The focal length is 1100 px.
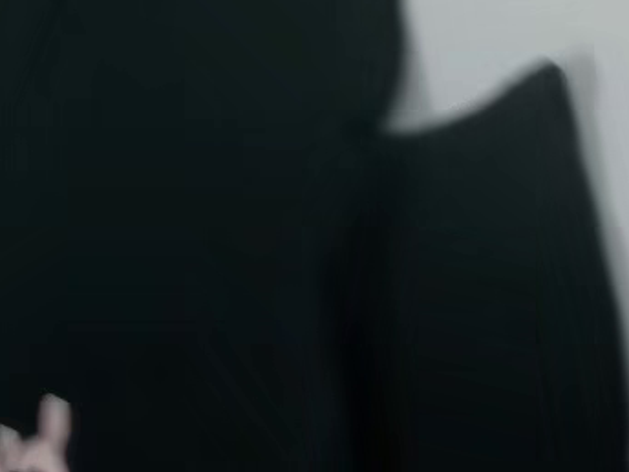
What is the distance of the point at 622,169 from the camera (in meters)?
0.288

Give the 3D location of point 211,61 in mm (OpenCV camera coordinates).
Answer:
(-40, -68, 440)

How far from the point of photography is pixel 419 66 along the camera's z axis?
1.163ft

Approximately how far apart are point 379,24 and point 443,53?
0.034m

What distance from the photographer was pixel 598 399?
0.884 feet

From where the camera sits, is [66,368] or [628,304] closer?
[628,304]

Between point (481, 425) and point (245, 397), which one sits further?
point (245, 397)

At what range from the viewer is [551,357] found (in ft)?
0.925

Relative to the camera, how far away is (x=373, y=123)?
0.358 metres

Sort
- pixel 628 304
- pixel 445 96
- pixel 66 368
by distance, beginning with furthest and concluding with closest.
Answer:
pixel 66 368 → pixel 445 96 → pixel 628 304

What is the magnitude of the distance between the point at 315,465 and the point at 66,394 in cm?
15.2

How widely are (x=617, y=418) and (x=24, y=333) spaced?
0.963ft

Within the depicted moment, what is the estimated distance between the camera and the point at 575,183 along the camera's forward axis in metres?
0.296

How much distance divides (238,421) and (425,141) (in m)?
0.109

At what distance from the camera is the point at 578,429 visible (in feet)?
0.887

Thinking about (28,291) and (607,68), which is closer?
(607,68)

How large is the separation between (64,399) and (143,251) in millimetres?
69

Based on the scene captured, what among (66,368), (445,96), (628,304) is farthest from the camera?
(66,368)

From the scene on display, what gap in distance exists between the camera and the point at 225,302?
1.258ft

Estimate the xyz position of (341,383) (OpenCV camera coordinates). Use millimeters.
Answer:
(8, 44, 329)

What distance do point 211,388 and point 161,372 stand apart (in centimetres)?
3.1

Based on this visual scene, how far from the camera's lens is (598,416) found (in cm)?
26.8

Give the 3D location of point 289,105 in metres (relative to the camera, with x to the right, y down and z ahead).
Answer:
(-0.009, -0.046, 0.393)
